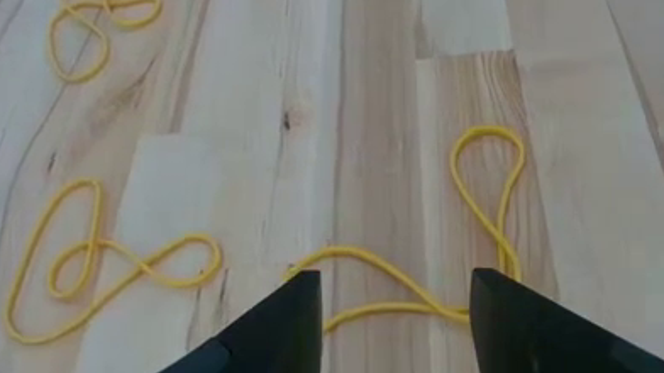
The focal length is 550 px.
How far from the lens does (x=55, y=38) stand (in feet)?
1.06

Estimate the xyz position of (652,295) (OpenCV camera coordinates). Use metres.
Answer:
(0.104, 0.035, 0.172)

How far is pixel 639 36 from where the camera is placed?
0.758 feet

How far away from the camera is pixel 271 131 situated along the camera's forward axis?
247mm

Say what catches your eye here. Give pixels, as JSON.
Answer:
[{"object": "twisted yellow band", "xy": [390, 287]}]

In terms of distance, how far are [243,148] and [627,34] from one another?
175 mm

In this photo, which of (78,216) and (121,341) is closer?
(121,341)

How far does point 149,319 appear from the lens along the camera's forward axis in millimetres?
209

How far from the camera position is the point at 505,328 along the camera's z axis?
0.280 ft

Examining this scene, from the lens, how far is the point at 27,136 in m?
0.28

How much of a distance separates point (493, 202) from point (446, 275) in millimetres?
34

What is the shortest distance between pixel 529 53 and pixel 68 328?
0.728ft

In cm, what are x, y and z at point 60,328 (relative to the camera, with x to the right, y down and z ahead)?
(-10.6, 5.5, 21.5)

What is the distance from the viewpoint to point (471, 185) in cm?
20.9

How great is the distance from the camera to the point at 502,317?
87 millimetres

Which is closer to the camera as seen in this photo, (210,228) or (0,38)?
(210,228)

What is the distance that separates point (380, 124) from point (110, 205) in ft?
0.40

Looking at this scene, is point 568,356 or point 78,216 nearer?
point 568,356
